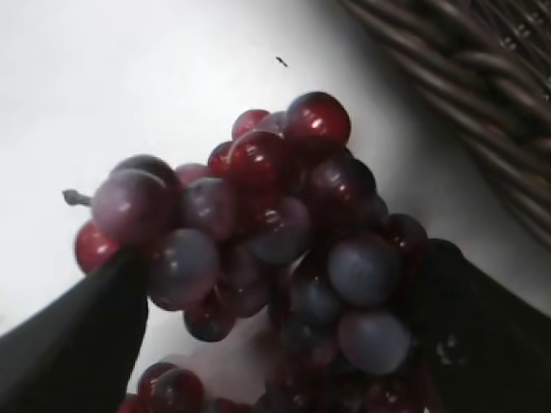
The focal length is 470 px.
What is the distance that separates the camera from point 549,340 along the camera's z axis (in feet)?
0.253

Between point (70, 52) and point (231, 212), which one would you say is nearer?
point (231, 212)

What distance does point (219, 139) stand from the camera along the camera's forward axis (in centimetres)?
18.2

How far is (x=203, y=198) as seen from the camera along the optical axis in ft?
0.397

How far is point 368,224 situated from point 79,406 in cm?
7.8

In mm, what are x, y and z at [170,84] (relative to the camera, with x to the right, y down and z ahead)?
(-41, -47, 182)

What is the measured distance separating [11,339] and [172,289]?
40 millimetres

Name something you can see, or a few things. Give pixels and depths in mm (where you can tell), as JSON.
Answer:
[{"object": "basket", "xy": [515, 88]}, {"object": "grape", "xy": [285, 194], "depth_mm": 127}]

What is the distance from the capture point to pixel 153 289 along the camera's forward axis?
0.117m

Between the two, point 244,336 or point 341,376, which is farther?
point 244,336

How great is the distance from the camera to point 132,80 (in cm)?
18.4

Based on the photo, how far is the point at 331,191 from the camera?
119mm

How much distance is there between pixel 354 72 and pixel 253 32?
0.134ft

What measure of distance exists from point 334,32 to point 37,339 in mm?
138

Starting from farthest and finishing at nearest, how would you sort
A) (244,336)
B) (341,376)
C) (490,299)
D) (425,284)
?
(244,336), (341,376), (425,284), (490,299)

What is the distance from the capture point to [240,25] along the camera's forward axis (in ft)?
0.575

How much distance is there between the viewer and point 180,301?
0.118m

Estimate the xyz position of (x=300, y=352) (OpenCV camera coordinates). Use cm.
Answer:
(0.7, 4.3, 14.2)
